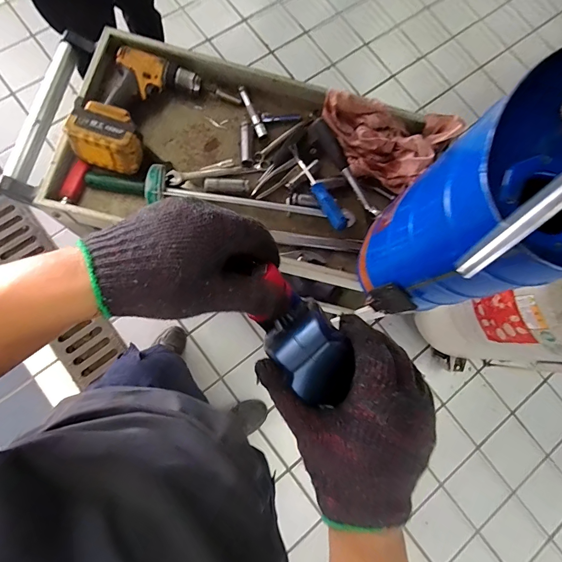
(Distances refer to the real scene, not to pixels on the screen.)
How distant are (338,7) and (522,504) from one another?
2399 millimetres

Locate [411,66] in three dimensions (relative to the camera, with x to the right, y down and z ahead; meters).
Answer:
(0.656, -1.082, 1.792)

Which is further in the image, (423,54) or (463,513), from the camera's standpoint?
(423,54)

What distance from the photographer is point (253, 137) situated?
2.277 feet

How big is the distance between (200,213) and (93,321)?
1.263m

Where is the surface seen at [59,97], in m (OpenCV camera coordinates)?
(-0.422, -0.349, 0.678)

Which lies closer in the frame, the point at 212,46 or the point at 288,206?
the point at 288,206

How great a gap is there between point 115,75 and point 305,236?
1.568 ft

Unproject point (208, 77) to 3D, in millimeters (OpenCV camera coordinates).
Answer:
(-144, -402, 704)

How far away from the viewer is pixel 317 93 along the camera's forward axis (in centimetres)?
70.2

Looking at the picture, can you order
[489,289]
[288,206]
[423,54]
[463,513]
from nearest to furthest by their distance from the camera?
[489,289]
[288,206]
[463,513]
[423,54]

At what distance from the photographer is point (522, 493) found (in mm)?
1398

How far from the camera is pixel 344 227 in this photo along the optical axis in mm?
651

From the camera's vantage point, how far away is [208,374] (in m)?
1.330

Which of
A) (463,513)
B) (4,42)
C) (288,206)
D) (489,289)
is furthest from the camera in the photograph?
(4,42)

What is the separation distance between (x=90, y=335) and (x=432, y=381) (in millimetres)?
1325

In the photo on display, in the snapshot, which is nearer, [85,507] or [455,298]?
[85,507]

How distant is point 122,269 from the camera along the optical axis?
0.235 metres

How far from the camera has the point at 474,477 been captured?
1.332 meters

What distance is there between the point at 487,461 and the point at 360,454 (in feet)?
4.730

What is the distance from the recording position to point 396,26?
5.997 ft

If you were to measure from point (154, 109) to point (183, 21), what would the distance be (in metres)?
1.286

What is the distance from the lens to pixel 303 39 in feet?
5.646
